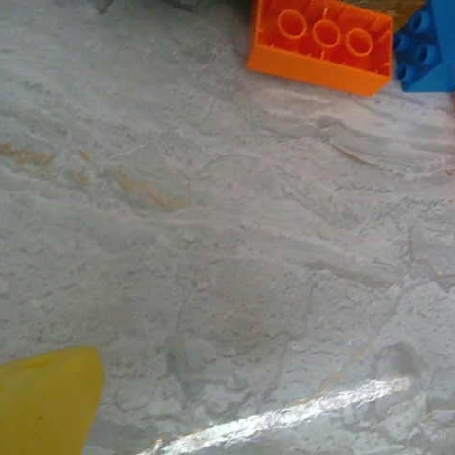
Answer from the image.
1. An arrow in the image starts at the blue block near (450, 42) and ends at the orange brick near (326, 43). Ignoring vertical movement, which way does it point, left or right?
Left
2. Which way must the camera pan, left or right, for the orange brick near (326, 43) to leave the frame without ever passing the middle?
Left
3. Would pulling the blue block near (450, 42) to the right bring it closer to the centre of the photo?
No
